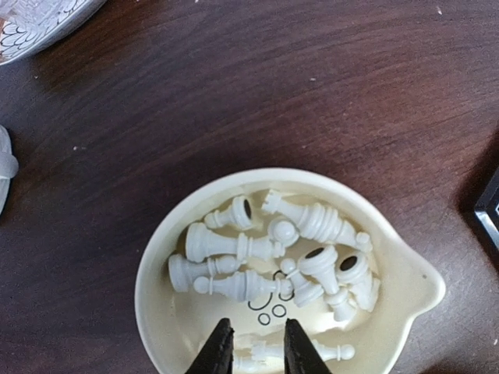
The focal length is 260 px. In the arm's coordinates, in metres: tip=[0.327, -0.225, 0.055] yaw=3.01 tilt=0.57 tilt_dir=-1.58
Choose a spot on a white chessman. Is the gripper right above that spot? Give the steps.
White chessman: pixel (320, 224)
Going straight down, the gripper lands at: (264, 307)
Offset right in the picture: about 0.026 m
Offset up in the picture: about 0.042 m
Picture right, in the arm's axes = (cos(yaw), sin(yaw)) = (cos(3.01), sin(3.01)) = (-0.991, 0.131)
Picture up, in the arm's axes = (-sin(yaw), cos(yaw)) = (-0.131, -0.991)
Move = offset right * picture right + offset up * picture up = 0.026 * (-0.991, 0.131) + 0.042 * (-0.131, -0.991) = (-0.031, -0.038) m
Goal = tip + move = (0.327, -0.225) + (-0.031, -0.038) = (0.296, -0.263) m
Distance to move = sqrt((-0.031)^2 + (-0.038)^2) = 0.049 m
Lined up (within 0.02 m)? 0.049 >= 0.02, so no
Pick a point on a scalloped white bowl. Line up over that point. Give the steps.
Scalloped white bowl: pixel (174, 321)
Going straight down, the gripper lands at: (264, 307)
Offset right in the picture: about -0.044 m
Offset up in the picture: about -0.008 m
Picture right, in the arm's axes = (cos(yaw), sin(yaw)) = (cos(3.01), sin(3.01)) = (-0.991, 0.131)
Picture up, in the arm's axes = (-sin(yaw), cos(yaw)) = (-0.131, -0.991)
Move = offset right * picture right + offset up * picture up = -0.044 * (-0.991, 0.131) + (-0.008) * (-0.131, -0.991) = (0.045, 0.002) m
Goal = tip + move = (0.327, -0.225) + (0.045, 0.002) = (0.372, -0.223) m
Distance to move = sqrt(0.045^2 + 0.002^2) = 0.045 m
Lined up before the move (within 0.02 m)? 0.045 >= 0.02, so no
